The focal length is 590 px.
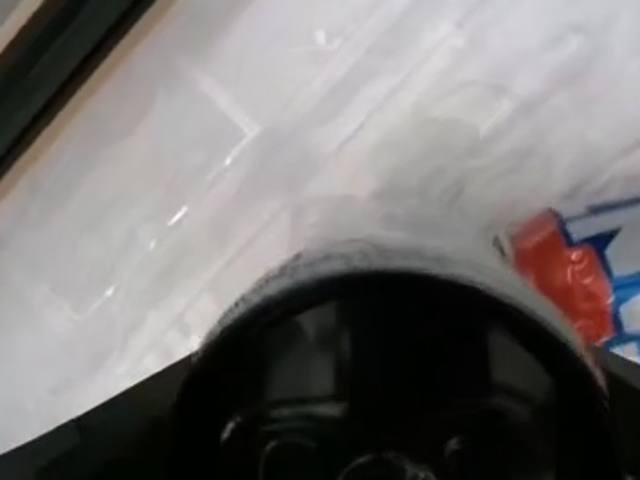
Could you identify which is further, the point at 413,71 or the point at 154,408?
the point at 413,71

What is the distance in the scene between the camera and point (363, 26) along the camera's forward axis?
0.695 ft

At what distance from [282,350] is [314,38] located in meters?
0.167

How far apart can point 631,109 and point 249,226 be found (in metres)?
0.144

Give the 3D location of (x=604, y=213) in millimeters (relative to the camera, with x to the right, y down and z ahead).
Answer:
(82, -8, 165)

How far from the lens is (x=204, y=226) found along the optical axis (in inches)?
9.03

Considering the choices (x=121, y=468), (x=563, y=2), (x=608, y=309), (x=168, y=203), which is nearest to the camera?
(x=121, y=468)

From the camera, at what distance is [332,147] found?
219mm

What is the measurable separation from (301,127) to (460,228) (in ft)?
0.228

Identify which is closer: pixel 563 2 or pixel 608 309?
pixel 608 309

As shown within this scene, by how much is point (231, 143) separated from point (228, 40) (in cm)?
3.7

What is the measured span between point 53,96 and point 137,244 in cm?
6.3

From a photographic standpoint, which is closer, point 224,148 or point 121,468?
point 121,468

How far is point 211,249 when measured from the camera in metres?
0.230

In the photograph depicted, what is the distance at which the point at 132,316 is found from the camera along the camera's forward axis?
0.239 meters

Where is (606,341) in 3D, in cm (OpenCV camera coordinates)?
(7.5, 2.7, 14.8)

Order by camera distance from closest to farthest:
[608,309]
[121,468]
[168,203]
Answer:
[121,468] → [608,309] → [168,203]

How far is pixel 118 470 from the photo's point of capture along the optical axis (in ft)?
0.217

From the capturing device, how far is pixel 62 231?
0.238m

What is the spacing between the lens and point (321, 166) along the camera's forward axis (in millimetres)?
220

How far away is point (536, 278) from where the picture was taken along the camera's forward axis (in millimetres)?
159

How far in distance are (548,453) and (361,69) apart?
0.167 meters

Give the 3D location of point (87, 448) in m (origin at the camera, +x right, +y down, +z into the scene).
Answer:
(-0.027, 0.024, 0.067)
